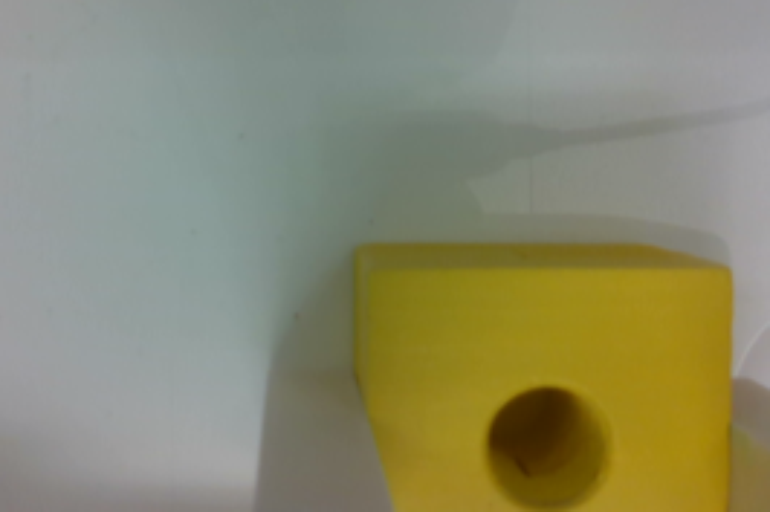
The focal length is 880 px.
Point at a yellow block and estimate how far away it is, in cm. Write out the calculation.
Pixel: (534, 377)
Opposite edges: (360, 378), (728, 378)
Size in the image = 728 - 360 = 368 px
Actual size ≈ 5.1 cm
Distance = focal length * actual size / size in the image = 880 * 5.1 / 368 = 12.2 cm
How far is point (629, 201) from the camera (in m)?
0.153
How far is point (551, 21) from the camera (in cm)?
15.1
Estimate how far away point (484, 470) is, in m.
0.124
